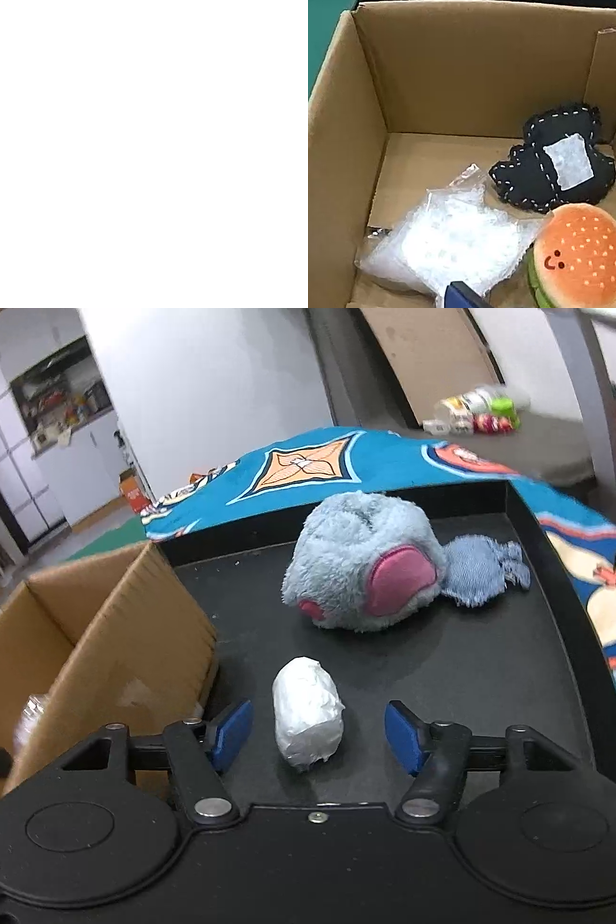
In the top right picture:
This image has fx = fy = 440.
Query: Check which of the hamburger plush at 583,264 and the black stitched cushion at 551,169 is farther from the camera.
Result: black stitched cushion
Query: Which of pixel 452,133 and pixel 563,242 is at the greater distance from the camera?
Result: pixel 452,133
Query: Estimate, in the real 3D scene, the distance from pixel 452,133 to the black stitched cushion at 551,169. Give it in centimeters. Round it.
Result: 7
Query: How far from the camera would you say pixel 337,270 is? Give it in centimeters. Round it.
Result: 18
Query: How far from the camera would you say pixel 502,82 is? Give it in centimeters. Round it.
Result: 22
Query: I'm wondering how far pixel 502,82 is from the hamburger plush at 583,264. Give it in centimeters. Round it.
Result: 10
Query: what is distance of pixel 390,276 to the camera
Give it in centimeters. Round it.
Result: 18
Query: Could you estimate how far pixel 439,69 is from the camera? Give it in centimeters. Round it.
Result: 22
